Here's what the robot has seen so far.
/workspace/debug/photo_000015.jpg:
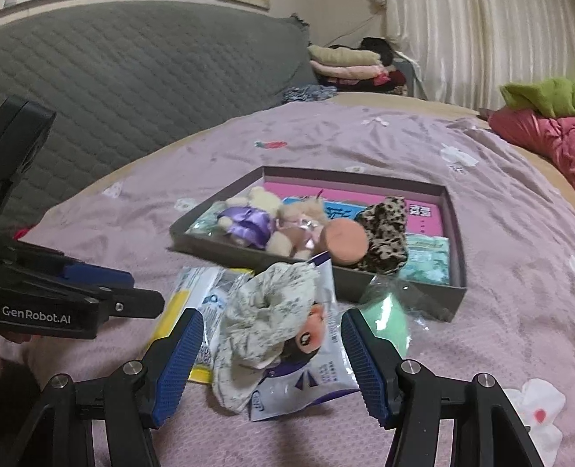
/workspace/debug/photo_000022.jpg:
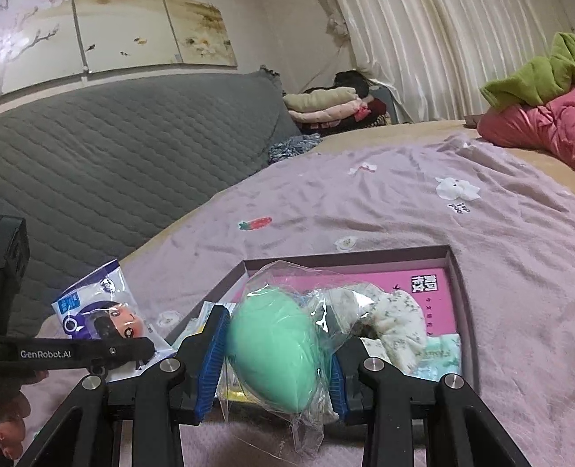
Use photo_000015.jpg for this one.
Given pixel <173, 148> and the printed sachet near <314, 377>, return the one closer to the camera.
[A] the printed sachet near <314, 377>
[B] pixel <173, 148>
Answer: [A]
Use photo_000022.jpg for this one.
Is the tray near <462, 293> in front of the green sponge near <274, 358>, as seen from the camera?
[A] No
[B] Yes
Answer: [A]
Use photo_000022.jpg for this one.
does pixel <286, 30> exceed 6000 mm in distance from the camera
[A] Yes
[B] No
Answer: [B]
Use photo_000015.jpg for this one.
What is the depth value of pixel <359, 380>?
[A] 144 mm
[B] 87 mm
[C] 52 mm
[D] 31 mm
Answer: [B]
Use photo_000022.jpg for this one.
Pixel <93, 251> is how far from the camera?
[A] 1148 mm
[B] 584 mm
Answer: [B]
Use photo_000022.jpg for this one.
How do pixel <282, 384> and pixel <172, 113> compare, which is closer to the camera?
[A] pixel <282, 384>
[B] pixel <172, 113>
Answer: [A]
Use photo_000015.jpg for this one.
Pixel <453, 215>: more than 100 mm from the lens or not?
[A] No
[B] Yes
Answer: [B]
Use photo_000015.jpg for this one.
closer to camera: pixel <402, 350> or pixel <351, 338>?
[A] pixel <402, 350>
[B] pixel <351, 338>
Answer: [B]
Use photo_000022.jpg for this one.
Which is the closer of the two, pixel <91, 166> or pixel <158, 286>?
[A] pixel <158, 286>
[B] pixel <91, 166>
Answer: [A]
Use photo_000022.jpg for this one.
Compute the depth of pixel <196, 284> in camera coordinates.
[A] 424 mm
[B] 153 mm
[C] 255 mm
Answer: [A]
